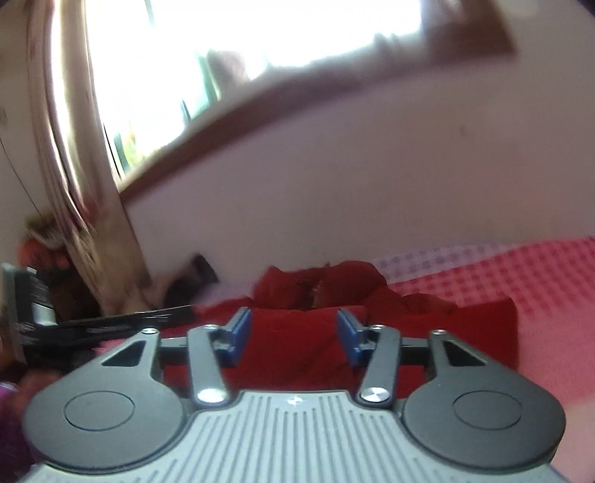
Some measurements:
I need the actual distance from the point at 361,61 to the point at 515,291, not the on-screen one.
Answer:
Best guess: 42.1 cm.
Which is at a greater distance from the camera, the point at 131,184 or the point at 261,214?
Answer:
Looks like the point at 131,184.
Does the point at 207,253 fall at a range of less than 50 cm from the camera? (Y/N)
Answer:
N
